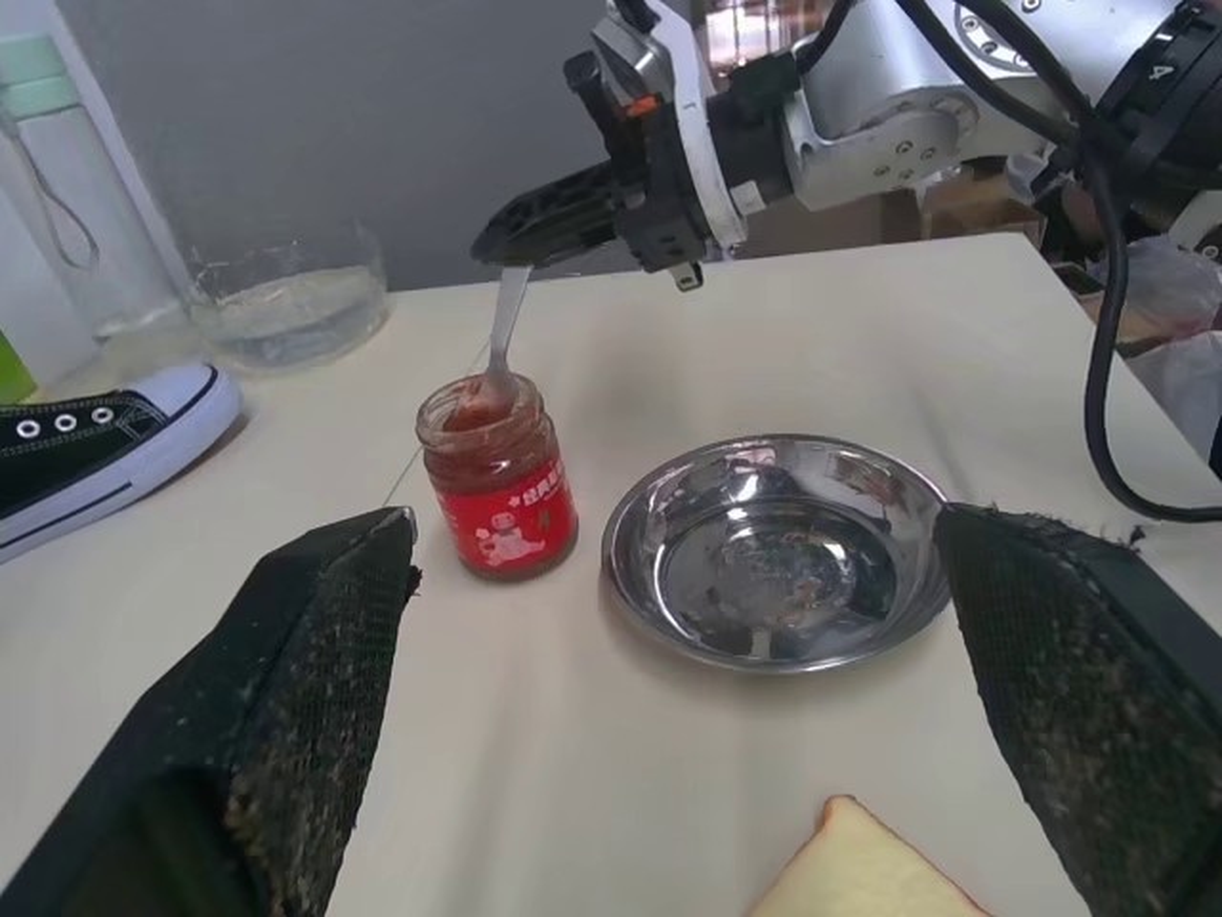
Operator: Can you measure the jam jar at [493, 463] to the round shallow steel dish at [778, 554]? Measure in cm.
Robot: 12.3
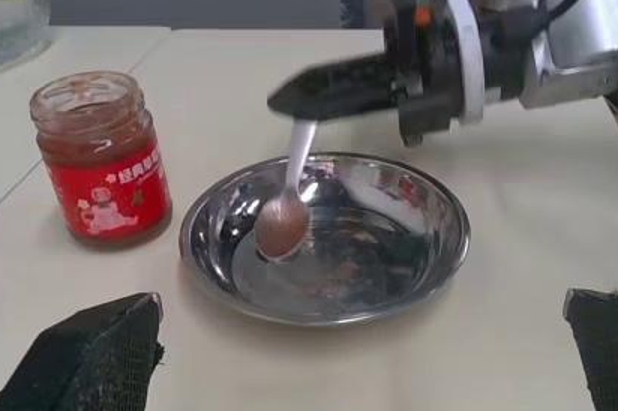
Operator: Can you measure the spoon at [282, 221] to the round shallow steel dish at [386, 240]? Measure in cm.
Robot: 5.4
